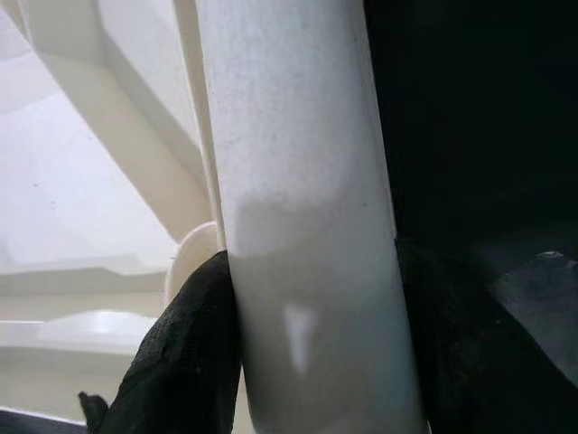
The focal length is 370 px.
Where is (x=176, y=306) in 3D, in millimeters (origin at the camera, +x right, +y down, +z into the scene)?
(-24, 18, 74)

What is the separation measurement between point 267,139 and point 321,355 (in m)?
0.042

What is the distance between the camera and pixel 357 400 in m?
0.069

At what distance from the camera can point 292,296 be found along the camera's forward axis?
73 mm

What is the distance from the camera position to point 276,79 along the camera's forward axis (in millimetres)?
69

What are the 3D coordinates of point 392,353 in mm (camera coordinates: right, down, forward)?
(19, 26, 71)

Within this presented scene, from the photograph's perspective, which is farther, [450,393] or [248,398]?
[248,398]

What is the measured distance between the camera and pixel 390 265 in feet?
0.246

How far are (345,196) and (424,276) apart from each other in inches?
0.86

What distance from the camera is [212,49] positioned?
0.244ft

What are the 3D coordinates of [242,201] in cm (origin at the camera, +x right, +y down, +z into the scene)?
(-1.0, -0.3, 7.5)

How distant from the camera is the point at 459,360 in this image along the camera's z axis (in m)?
0.062

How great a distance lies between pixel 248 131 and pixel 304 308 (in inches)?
1.42

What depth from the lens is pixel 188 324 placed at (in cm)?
6.7

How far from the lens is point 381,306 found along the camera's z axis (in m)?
0.074

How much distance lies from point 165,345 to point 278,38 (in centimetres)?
5.8

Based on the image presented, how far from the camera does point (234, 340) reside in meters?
0.078
